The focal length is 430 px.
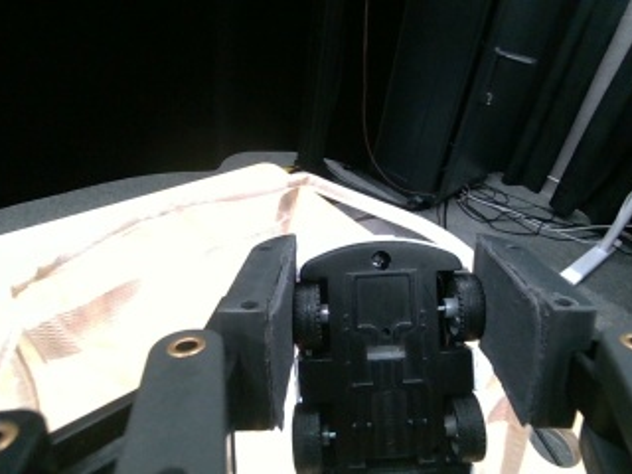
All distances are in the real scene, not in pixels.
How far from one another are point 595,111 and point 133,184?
73.93 inches

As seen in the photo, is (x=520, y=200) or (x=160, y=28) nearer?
(x=160, y=28)

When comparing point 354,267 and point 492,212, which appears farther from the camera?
point 492,212

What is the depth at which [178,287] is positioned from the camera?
0.964ft

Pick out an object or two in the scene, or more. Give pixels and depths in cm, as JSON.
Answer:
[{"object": "black toy car", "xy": [384, 346], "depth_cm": 9.1}]

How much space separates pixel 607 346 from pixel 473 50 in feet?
4.933

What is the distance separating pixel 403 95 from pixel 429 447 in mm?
1602

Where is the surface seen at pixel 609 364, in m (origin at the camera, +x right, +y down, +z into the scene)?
(0.043, 0.019, 0.059)

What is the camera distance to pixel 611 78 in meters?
1.676

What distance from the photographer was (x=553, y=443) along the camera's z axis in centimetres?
37.4

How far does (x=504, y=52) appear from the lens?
144.3 centimetres

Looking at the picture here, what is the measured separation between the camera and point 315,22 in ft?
4.762

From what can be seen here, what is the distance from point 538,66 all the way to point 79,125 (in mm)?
1759

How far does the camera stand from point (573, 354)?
0.222 ft

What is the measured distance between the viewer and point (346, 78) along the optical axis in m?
1.587

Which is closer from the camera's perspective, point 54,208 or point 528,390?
point 528,390

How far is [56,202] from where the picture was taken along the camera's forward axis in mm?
1570

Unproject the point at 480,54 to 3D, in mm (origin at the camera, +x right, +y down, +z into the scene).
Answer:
(562, -621, 1413)
